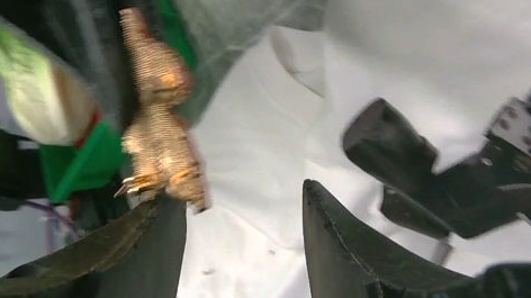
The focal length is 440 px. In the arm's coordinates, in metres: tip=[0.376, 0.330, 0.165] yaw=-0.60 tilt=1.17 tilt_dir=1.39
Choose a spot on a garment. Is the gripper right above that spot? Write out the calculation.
Garment: pixel (460, 2)
Where the gripper would land: (380, 189)
Error right in the picture: about 0.060 m
Error up in the picture: about 0.061 m
Picture right, in the arm's axes = (cos(yaw), sin(yaw)) = (cos(-0.60), sin(-0.60)) = (0.825, -0.565)
Picture up, in the arm's axes = (-sin(yaw), cos(yaw)) = (0.565, 0.825)
Move = error right * picture right + error up * picture up = 0.060 * (0.825, -0.565) + 0.061 * (0.565, 0.825) = (0.084, 0.016) m
New position = tip + move = (0.376, 0.330) + (0.084, 0.016) = (0.460, 0.346) m
Length of the move = sqrt(0.084^2 + 0.016^2) = 0.086 m
Lined up (within 0.02 m)? 0.086 >= 0.02, so no
